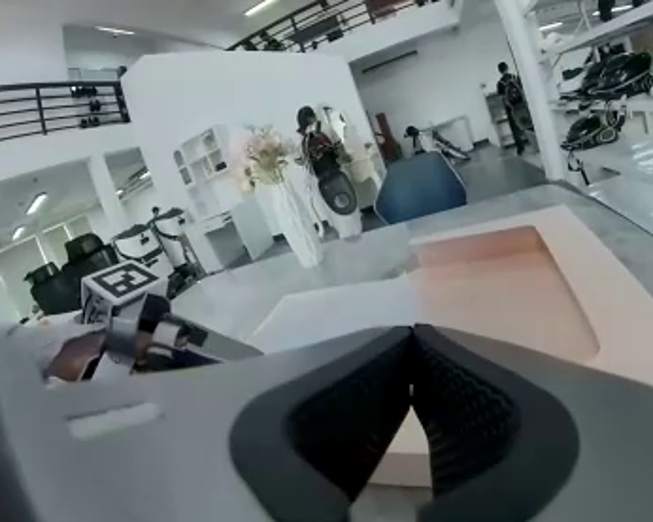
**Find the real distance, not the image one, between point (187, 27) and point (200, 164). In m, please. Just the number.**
4.61

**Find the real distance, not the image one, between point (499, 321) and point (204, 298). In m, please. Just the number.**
0.79

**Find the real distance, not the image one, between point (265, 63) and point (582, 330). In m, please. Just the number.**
4.05

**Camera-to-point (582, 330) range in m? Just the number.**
0.19

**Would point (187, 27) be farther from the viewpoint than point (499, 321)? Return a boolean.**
true

